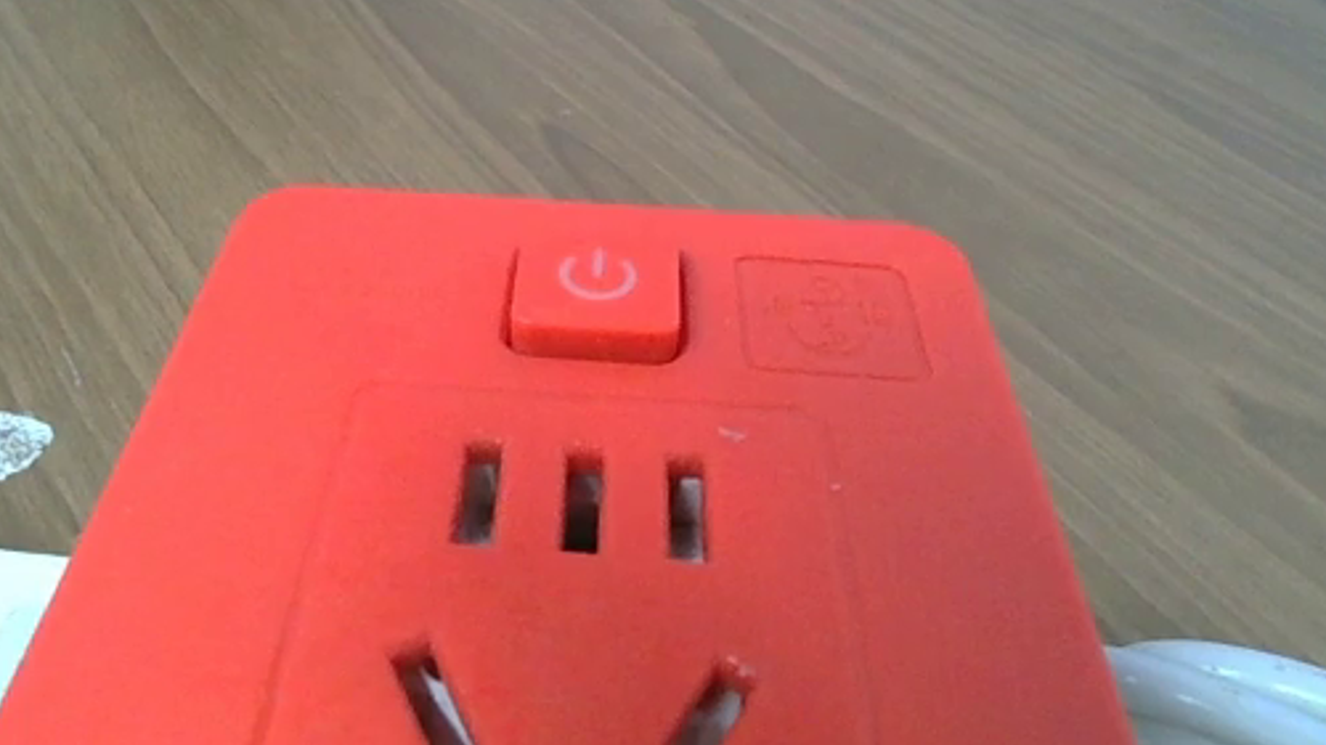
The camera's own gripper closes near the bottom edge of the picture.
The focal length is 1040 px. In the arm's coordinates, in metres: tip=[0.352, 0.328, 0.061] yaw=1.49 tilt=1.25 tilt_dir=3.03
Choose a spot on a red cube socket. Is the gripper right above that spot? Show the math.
Red cube socket: pixel (571, 608)
Going straight down, the gripper lands at: (553, 723)
Error right in the picture: about -0.002 m
Error up in the picture: about -0.013 m (as if seen from straight overhead; perspective puts the point's pixel above the landing spot)
Picture right, in the arm's axes = (cos(yaw), sin(yaw)) = (cos(1.49), sin(1.49)) = (0.081, 0.997)
Picture up, in the arm's axes = (-sin(yaw), cos(yaw)) = (-0.997, 0.081)
Move = error right * picture right + error up * picture up = -0.002 * (0.081, 0.997) + (-0.013) * (-0.997, 0.081) = (0.013, -0.003) m
Target = tip + move = (0.352, 0.328) + (0.013, -0.003) = (0.365, 0.325) m
Distance to move = sqrt(0.013^2 + (-0.003)^2) = 0.013 m
Lined up (within 0.02 m)? 0.013 < 0.02, so yes
